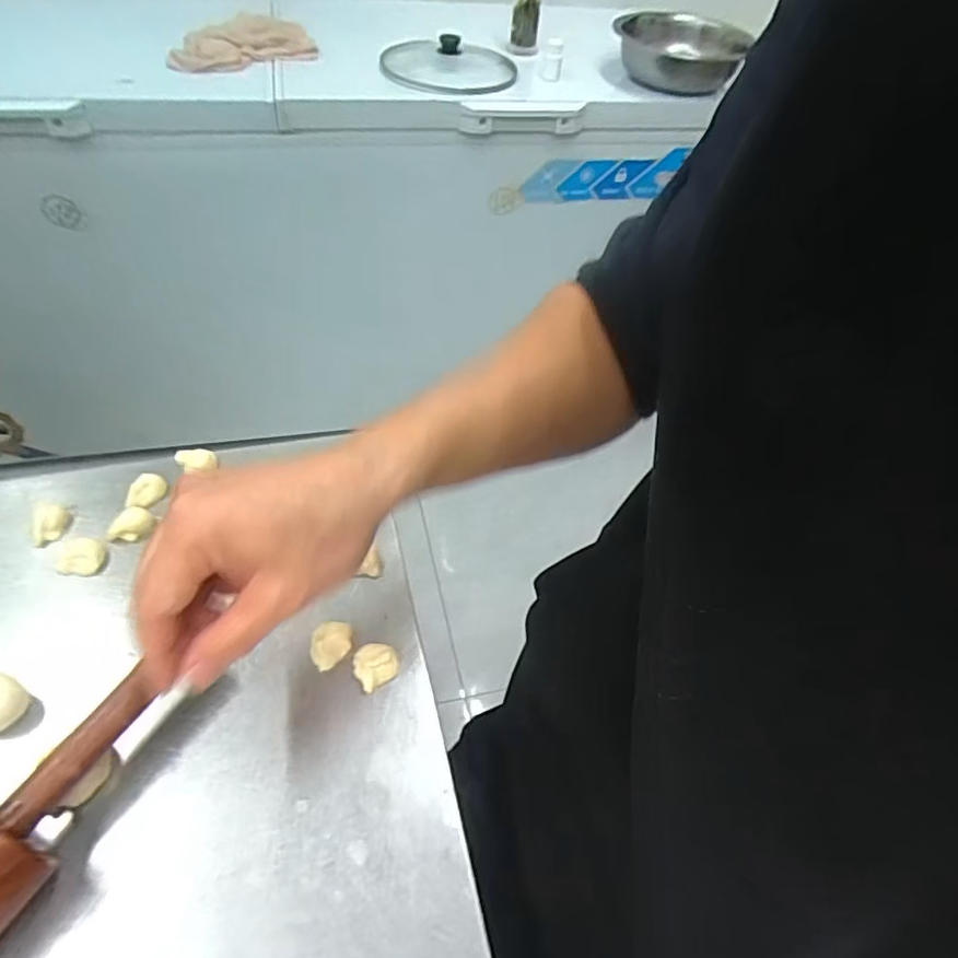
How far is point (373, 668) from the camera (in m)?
0.39
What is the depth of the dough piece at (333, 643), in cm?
39.6
